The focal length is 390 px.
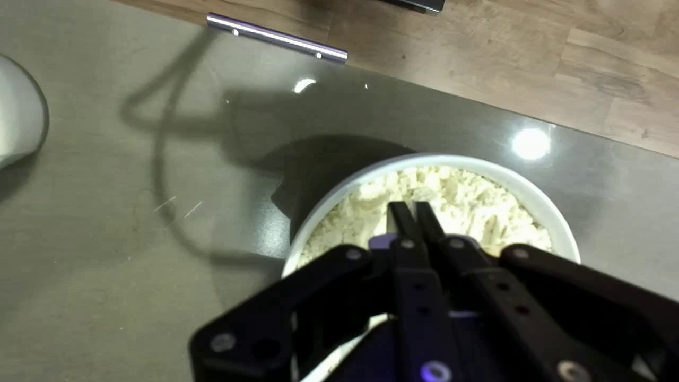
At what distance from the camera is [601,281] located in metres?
0.106

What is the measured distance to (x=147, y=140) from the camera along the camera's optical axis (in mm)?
243

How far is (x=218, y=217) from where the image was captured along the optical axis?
257 mm

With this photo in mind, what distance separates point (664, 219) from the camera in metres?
0.287

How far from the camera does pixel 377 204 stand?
19.9 centimetres

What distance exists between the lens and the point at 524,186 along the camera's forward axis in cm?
19.7

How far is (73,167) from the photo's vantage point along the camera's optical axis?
0.242 m

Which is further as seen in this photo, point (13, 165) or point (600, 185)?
point (600, 185)

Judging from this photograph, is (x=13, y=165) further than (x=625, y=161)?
No

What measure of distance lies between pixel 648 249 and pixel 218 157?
31.7cm

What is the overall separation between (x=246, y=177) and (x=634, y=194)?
0.274 m

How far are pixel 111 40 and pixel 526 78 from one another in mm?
1229

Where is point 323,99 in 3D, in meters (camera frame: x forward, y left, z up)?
(0.248, 0.012, 0.059)

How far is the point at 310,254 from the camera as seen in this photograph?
19.9cm

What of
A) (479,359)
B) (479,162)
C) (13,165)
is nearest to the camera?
(479,359)

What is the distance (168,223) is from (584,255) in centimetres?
29.5

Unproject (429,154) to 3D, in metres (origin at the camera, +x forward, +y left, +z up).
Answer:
(0.191, -0.043, 0.018)

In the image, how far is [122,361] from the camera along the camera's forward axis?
10.62 inches

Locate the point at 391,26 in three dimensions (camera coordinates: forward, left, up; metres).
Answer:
(1.129, -0.143, 0.480)

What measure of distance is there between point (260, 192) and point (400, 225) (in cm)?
13.3

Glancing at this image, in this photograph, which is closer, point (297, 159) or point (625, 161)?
point (297, 159)

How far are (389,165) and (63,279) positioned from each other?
0.227 meters

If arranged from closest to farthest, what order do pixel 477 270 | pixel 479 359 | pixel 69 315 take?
pixel 479 359, pixel 477 270, pixel 69 315
